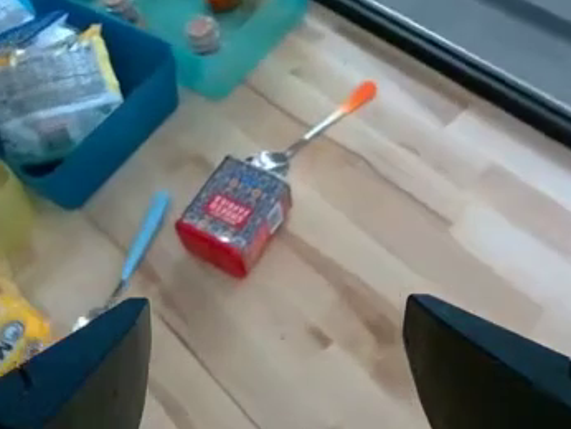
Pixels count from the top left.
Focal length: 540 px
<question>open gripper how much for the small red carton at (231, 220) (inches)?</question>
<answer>Roughly 2.7 inches.</answer>
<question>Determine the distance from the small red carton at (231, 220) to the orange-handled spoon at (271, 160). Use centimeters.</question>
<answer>Roughly 9.1 centimeters.</answer>
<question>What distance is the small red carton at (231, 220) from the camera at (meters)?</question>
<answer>Roughly 0.433 meters.</answer>
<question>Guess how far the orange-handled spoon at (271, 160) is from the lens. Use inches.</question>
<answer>Roughly 19.5 inches.</answer>
